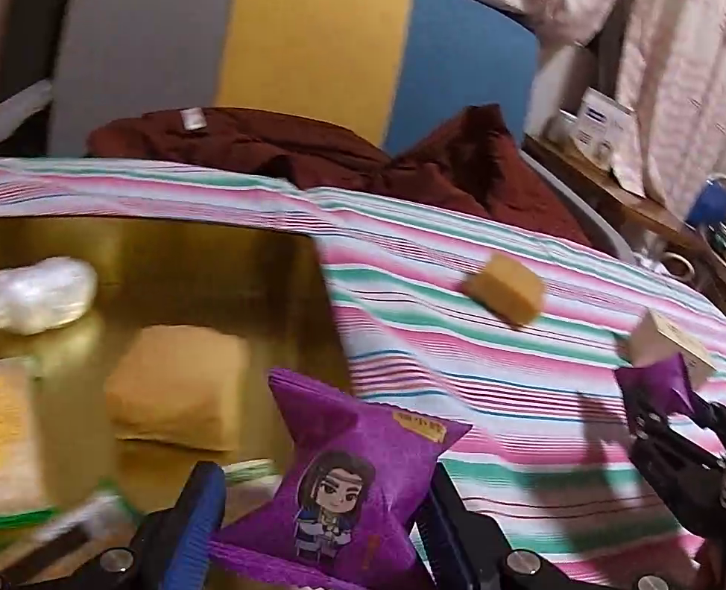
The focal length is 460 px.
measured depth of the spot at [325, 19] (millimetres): 868
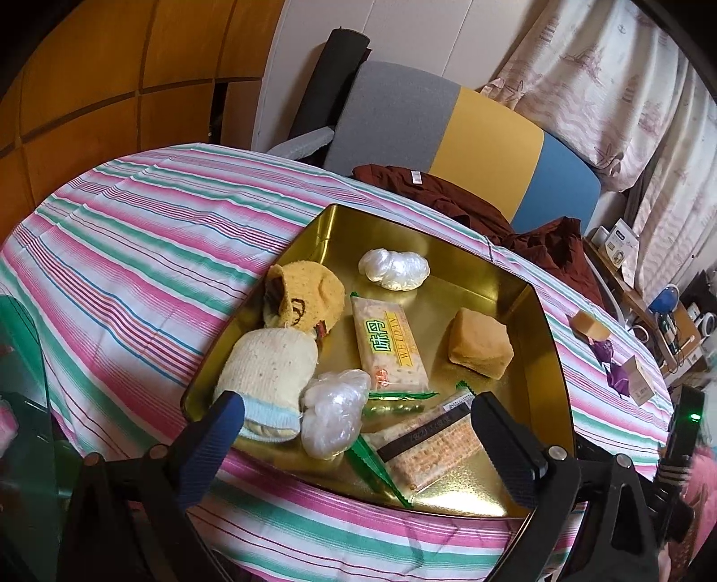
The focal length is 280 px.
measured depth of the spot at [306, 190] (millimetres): 421
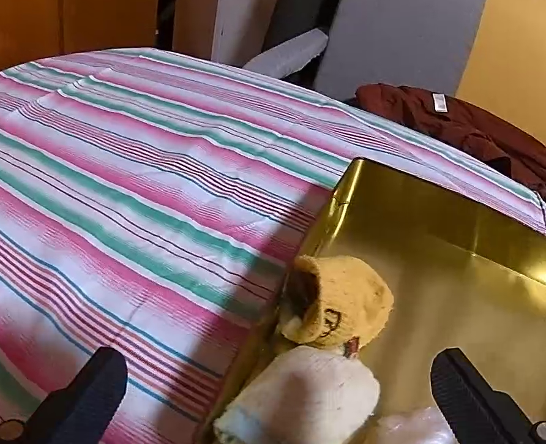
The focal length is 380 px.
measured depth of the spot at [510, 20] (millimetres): 750
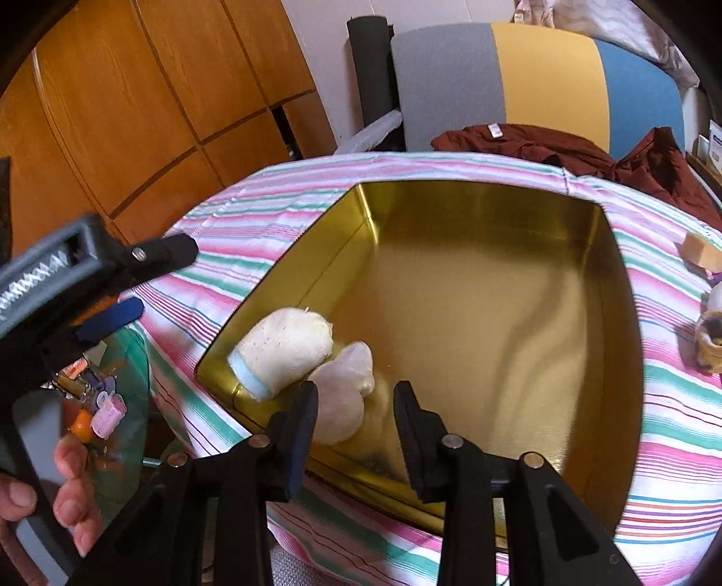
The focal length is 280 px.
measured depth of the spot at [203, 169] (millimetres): 732
